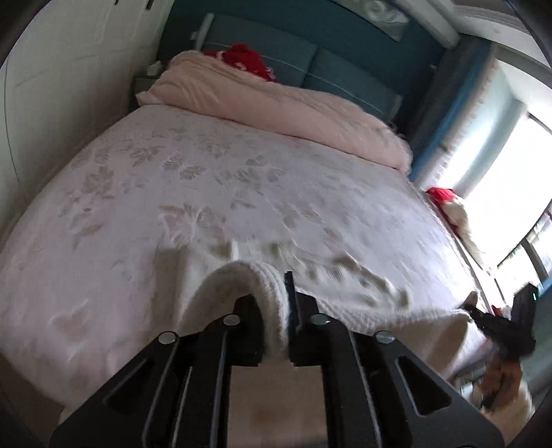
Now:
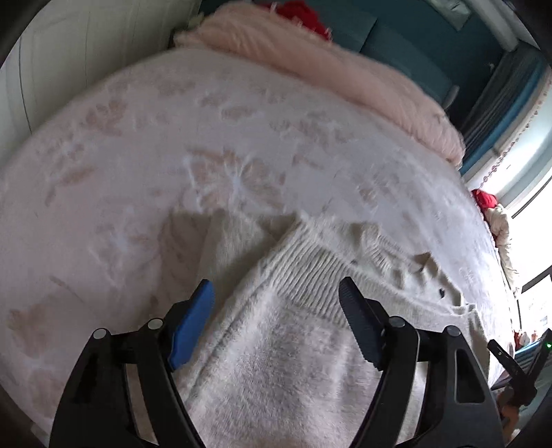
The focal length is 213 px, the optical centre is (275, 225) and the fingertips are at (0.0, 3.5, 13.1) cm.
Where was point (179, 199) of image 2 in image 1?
[160, 241]
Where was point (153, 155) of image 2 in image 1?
[139, 213]
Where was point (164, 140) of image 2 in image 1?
[143, 201]
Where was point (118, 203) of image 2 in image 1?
[123, 247]
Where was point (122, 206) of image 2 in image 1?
[127, 248]
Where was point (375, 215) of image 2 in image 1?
[297, 234]
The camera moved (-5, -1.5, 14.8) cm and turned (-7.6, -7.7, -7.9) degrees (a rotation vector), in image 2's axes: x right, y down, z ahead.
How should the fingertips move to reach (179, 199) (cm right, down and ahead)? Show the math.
Same point in image 1: (160, 241)
Lens distortion: too large to triangulate
Estimated depth ≈ 20.6 cm
Right of the camera ≈ -10.1 cm
Down from the camera ≈ -2.7 cm
Offset = (right, down, depth) - fingertips = (-10.1, -2.7, 20.6) - (0.0, 3.5, 13.1) = (-10.1, -6.2, 7.5) cm
Would closing now pinch that exact spot? no
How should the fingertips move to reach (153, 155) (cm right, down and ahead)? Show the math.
Same point in image 1: (139, 213)
Lens distortion: too large to triangulate
Estimated depth ≈ 22.2 cm
Right of the camera ≈ -15.1 cm
Down from the camera ≈ -8.6 cm
Offset = (right, down, depth) - fingertips = (-15.1, -8.6, 22.2) - (0.0, 3.5, 13.1) = (-15.1, -12.1, 9.1) cm
Would closing now pinch that exact spot? no
